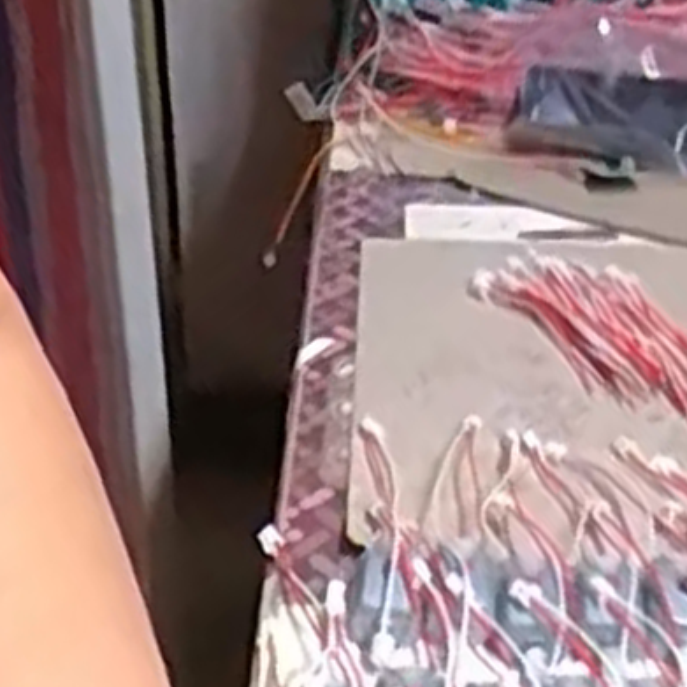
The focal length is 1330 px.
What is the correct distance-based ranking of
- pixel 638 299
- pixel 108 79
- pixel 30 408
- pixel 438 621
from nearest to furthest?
pixel 30 408
pixel 438 621
pixel 638 299
pixel 108 79

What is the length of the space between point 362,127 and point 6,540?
44.2cm

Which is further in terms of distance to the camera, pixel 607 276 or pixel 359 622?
pixel 607 276

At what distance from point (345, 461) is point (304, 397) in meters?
0.043

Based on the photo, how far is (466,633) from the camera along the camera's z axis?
0.349m

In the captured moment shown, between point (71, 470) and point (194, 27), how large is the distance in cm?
108.0

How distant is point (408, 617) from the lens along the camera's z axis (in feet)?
1.178

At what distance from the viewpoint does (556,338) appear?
0.506 m

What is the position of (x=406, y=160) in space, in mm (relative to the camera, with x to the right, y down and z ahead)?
(31, -89, 646)

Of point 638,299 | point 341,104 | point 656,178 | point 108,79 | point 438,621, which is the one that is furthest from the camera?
point 108,79

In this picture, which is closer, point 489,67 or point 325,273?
point 325,273

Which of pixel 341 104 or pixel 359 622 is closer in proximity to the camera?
pixel 359 622

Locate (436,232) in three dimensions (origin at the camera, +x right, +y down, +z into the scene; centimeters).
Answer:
(4.1, -4.9, 58.9)

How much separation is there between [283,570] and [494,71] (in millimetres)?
394

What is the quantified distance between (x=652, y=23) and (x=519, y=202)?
7.16 inches

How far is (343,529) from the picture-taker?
41.2 cm

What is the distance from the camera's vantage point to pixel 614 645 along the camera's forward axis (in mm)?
348

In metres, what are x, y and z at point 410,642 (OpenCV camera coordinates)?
(0.018, 0.078, 0.356)

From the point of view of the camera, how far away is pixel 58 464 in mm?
302

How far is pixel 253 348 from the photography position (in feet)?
4.301

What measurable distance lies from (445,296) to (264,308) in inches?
30.75

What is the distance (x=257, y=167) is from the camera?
1.351 m

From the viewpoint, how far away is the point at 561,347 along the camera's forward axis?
0.502 meters
